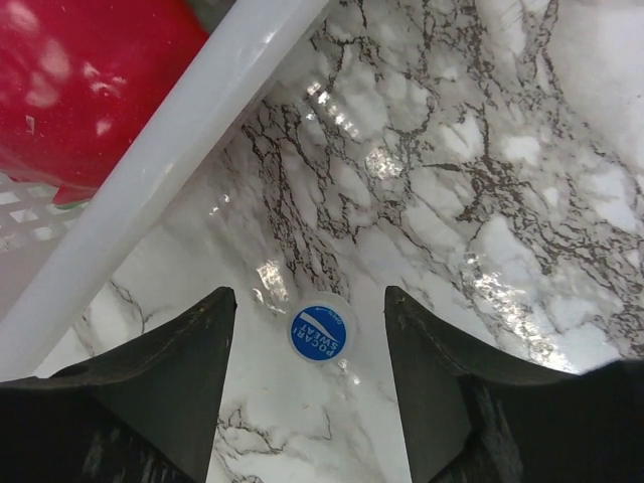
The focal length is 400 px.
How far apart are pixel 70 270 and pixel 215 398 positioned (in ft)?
0.19

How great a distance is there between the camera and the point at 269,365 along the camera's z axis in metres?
0.19

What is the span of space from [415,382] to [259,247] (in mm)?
110

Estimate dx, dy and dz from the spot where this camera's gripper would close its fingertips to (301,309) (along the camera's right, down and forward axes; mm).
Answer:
(-4, 9, 23)

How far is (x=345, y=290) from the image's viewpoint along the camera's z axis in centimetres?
18.3

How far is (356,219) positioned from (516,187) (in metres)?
0.07

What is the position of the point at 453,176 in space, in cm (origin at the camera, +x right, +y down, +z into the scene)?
(5.5, -2.9, 17.0)

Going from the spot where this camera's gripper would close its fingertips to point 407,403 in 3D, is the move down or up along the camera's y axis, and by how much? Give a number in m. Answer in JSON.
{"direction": "down", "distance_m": 0.024}

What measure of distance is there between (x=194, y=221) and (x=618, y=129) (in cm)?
18.8

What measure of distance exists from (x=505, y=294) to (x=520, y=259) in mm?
17

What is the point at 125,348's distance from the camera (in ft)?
0.29

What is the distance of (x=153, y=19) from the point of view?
0.355 ft

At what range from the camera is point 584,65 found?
156 millimetres

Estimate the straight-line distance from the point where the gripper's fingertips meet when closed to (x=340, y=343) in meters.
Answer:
0.03

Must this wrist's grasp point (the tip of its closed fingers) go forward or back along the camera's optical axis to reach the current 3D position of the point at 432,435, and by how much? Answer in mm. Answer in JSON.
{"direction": "back", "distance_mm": 67}

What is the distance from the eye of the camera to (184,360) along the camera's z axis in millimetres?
94

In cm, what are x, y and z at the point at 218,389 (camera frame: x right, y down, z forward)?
(-3.3, 4.6, 12.3)

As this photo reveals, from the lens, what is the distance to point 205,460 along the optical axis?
0.11m

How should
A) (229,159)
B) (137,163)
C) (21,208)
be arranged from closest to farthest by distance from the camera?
(137,163) → (21,208) → (229,159)

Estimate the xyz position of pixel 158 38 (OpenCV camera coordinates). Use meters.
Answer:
(-0.046, -0.057, 0.109)

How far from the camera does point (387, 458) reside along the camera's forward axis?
0.618 ft

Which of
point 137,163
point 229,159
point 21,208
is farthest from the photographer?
point 229,159

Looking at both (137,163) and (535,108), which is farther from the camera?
(535,108)

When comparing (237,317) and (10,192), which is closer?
(10,192)

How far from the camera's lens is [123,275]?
202 mm

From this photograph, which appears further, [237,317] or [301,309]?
[237,317]

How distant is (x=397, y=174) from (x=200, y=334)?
0.11m
